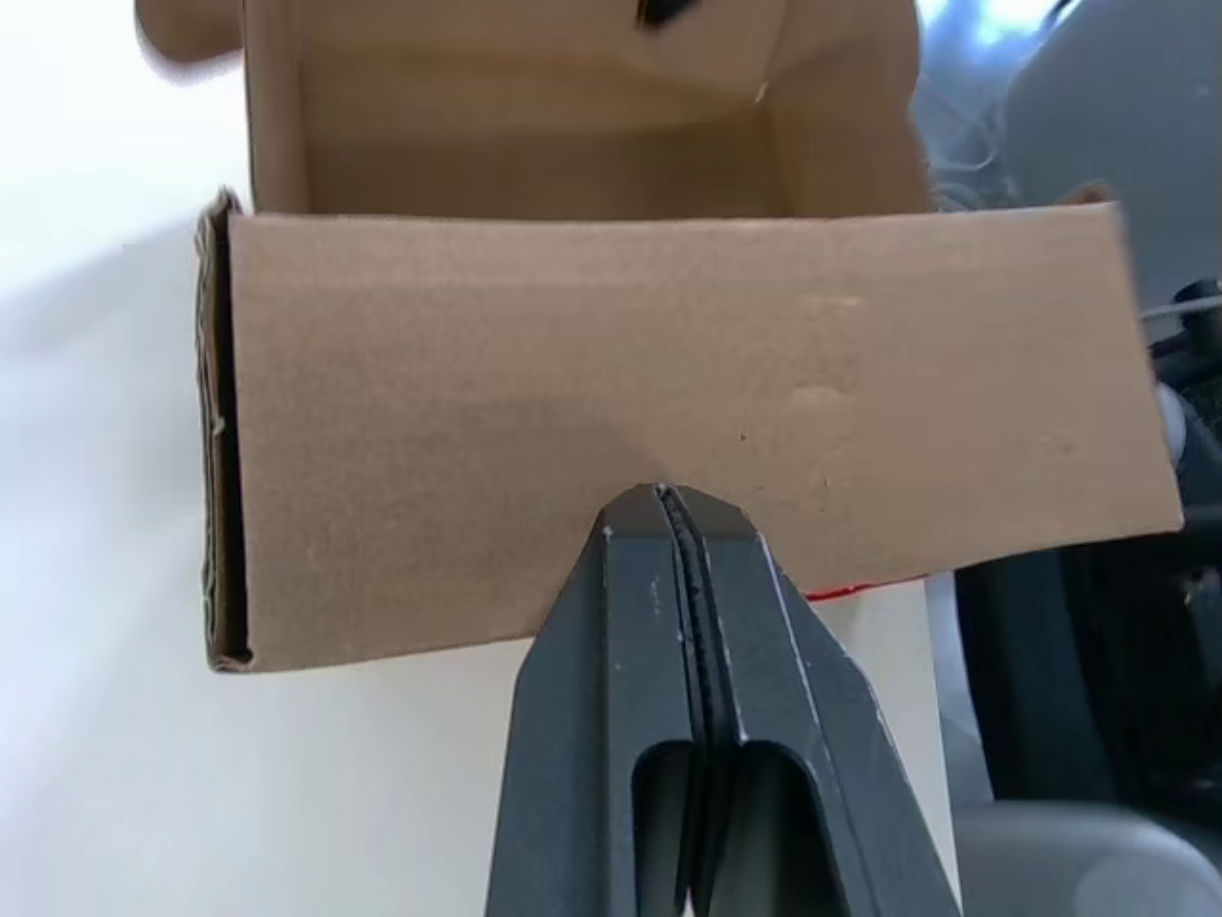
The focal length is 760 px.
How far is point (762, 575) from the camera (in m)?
0.070
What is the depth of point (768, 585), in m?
0.069
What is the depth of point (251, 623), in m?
0.087
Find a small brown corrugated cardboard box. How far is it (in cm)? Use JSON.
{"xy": [592, 287], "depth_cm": 10.3}
